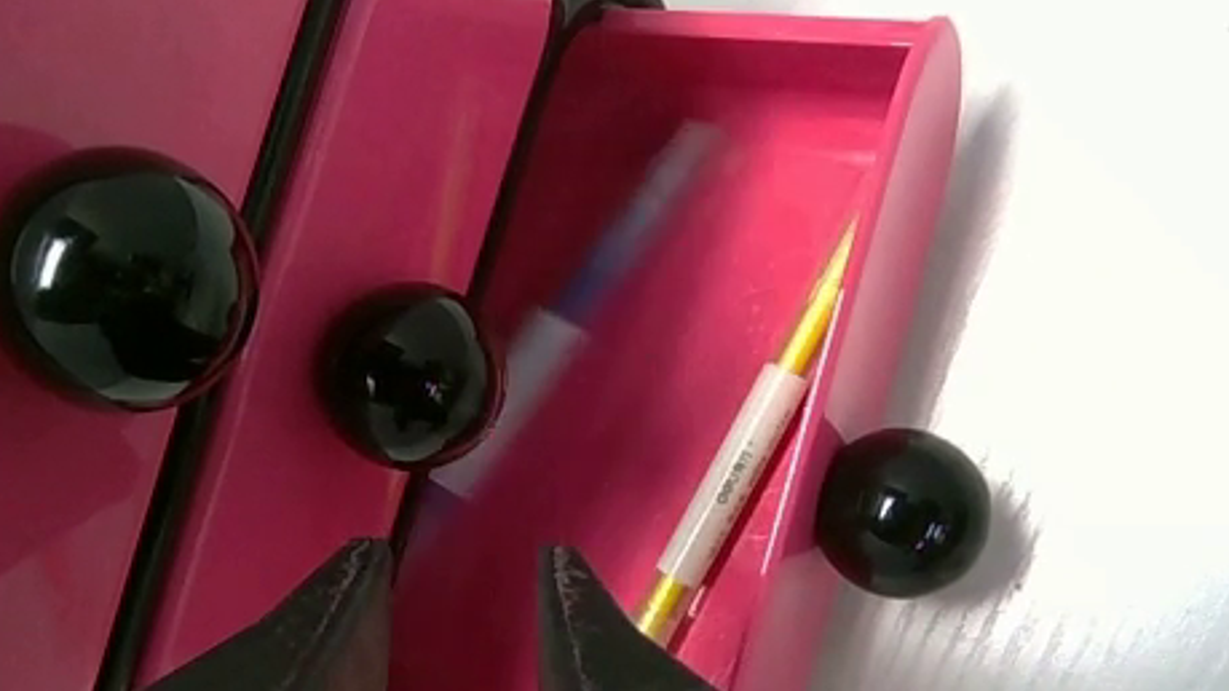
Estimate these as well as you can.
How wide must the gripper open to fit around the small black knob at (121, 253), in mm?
Around 29 mm across.
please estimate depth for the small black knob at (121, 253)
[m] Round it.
0.12 m, roughly.
